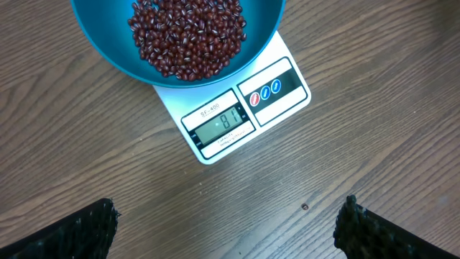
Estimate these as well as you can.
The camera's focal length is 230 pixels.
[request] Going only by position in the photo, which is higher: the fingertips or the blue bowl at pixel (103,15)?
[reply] The blue bowl at pixel (103,15).
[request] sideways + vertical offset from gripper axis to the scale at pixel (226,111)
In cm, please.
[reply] 0.5 cm left / 2.5 cm down.
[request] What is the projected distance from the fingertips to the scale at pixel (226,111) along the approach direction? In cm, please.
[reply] 17.5 cm.
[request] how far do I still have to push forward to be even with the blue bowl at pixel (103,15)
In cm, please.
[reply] 15.8 cm.
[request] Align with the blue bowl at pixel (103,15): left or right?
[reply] Left.
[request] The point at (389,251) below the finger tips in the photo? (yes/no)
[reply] Yes.
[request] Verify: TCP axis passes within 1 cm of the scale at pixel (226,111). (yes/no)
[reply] No.
